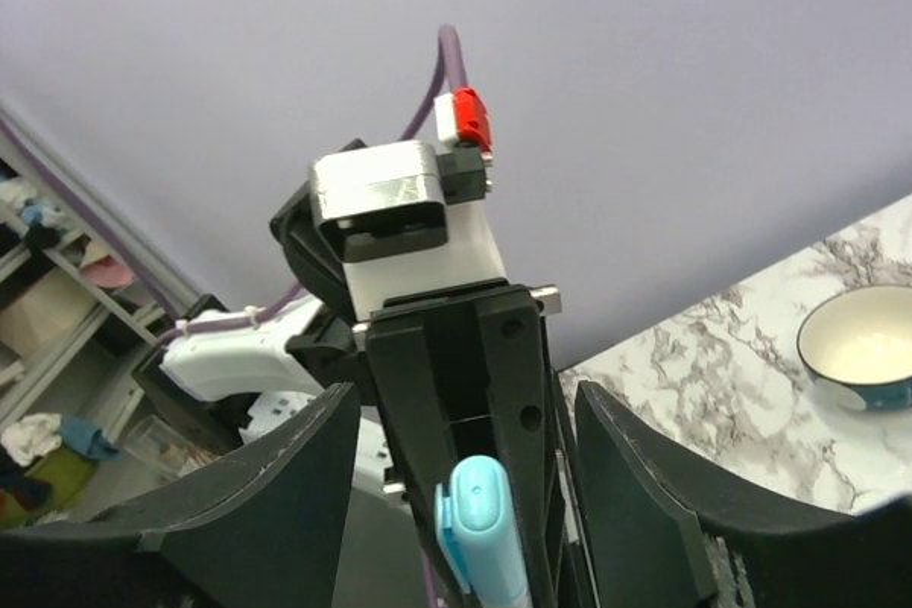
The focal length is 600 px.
Is the marker at a distance of less than 1.6cm from the tips of the gripper fingers? (yes/no)
no
